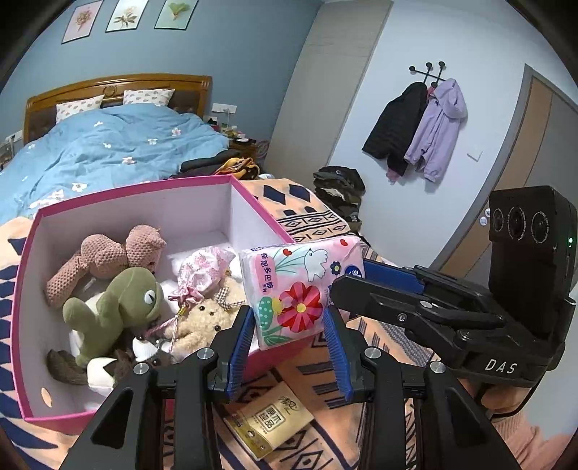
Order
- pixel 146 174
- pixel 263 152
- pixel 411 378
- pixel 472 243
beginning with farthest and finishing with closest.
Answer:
pixel 263 152 → pixel 472 243 → pixel 146 174 → pixel 411 378

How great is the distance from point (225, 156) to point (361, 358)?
788 mm

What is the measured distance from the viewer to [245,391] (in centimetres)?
20.0

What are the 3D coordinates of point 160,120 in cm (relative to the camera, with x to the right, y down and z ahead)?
(-87.4, -91.0, 110.9)

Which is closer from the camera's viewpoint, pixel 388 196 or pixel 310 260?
pixel 310 260

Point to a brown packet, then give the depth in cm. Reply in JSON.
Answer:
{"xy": [269, 423], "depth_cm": 16.2}

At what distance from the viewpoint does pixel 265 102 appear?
188.2 cm

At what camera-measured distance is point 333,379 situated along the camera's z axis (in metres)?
0.240

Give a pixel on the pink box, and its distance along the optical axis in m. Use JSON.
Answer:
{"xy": [137, 192], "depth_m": 0.224}

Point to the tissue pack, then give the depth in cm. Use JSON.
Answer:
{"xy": [300, 286], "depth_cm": 11.4}

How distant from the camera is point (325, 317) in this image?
111mm

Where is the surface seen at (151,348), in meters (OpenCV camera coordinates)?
(-0.119, 0.080, 0.152)

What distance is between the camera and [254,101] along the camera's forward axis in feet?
5.968

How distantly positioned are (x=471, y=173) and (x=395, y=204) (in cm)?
60.7

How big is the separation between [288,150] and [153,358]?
88.51 inches

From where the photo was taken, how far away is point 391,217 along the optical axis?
4.766ft

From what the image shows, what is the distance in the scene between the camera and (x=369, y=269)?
0.147 m

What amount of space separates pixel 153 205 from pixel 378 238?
157.2 centimetres

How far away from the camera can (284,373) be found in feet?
0.755

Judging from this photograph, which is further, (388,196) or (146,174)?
(388,196)
